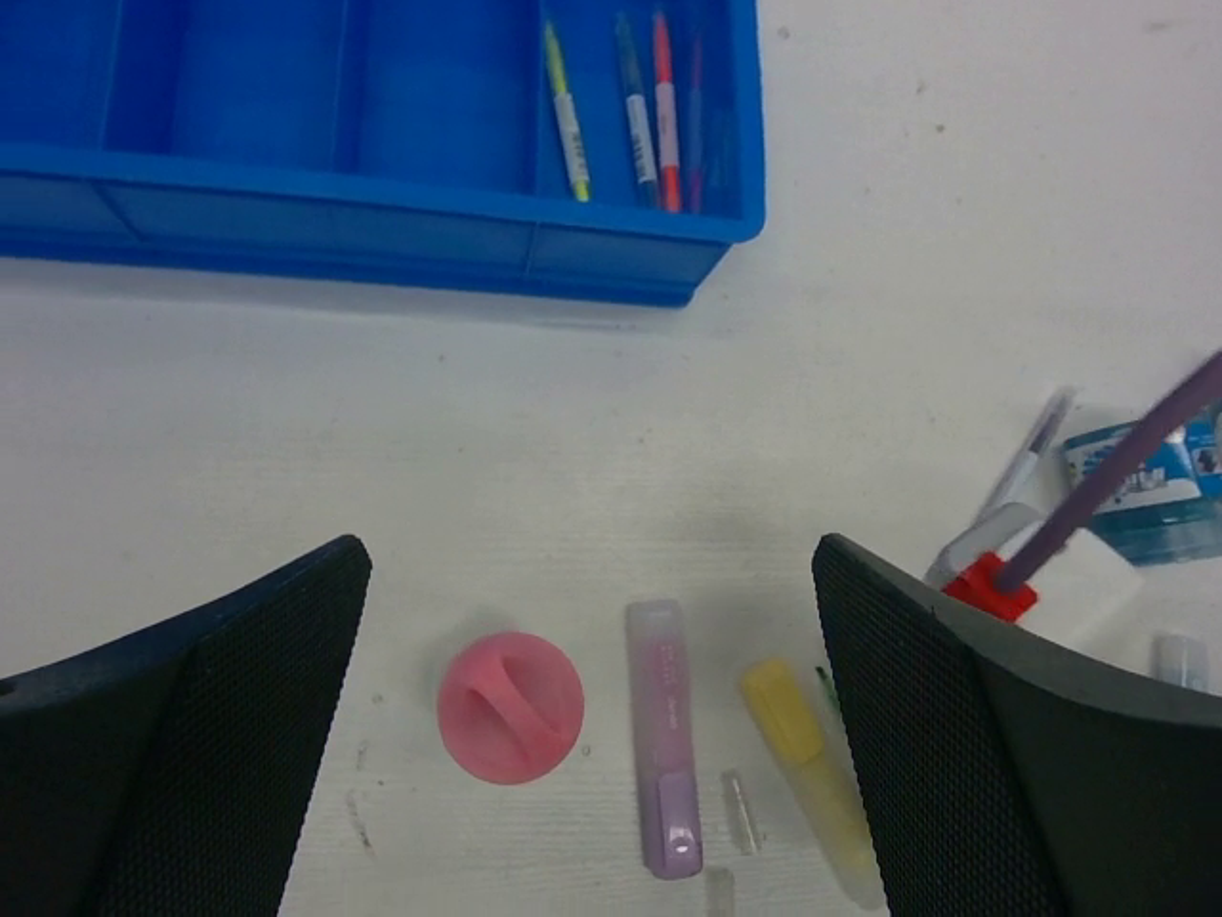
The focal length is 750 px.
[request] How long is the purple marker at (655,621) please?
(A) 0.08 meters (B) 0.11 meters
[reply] B
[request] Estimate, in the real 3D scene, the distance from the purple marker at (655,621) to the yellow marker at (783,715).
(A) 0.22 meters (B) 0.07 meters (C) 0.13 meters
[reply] B
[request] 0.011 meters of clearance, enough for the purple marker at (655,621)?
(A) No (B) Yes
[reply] A
